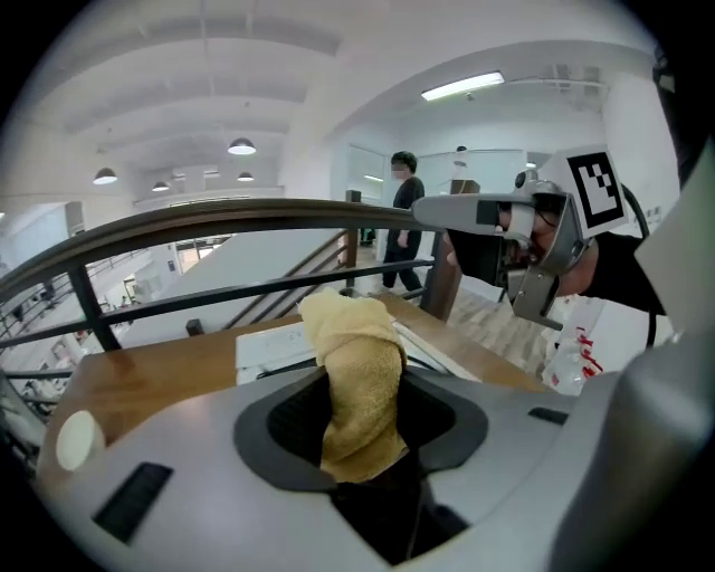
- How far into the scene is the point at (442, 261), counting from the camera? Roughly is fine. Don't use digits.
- One hundred two centimetres
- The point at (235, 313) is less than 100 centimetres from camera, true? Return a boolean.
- False
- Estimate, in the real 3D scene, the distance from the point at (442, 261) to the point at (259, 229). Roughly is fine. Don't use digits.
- One hundred three centimetres
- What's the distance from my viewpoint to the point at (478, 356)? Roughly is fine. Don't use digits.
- Thirty-one centimetres
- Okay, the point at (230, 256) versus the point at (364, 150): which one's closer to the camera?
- The point at (230, 256)
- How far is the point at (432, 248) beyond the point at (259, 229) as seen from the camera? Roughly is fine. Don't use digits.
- Fifty centimetres
